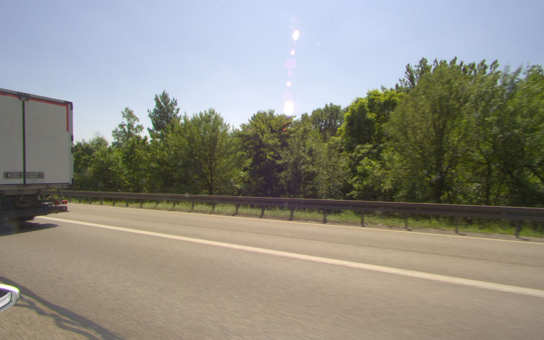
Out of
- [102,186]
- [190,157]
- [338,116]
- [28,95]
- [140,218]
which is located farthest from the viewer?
[338,116]

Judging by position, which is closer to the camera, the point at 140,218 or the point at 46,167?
the point at 46,167

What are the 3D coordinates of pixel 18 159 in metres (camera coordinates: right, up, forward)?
(-7.07, 0.29, 8.23)

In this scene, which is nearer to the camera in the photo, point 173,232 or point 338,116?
point 173,232

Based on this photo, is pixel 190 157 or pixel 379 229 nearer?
pixel 379 229

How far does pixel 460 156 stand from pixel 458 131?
4.82 feet

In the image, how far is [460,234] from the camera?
26.2ft

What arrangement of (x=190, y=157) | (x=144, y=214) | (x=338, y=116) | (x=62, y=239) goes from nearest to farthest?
(x=62, y=239), (x=144, y=214), (x=190, y=157), (x=338, y=116)

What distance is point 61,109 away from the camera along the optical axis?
9143 millimetres

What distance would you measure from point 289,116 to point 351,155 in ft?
20.8

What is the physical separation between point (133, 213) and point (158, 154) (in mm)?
12224

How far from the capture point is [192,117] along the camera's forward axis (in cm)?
2265

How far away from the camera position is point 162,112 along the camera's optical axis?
1183 inches

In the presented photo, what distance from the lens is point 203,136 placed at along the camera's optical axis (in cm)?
2153

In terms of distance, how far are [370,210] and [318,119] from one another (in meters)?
35.7

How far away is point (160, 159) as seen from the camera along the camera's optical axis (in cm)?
2334

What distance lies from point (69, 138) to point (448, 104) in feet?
46.1

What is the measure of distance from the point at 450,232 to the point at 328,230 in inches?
136

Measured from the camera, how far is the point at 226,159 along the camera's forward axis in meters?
23.5

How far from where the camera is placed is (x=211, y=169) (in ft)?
74.2

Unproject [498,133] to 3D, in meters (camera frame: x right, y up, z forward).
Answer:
(8.81, 1.35, 11.20)

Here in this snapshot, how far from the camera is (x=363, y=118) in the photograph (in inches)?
833

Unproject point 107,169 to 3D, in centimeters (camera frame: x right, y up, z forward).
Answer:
(-1671, 7, 2978)
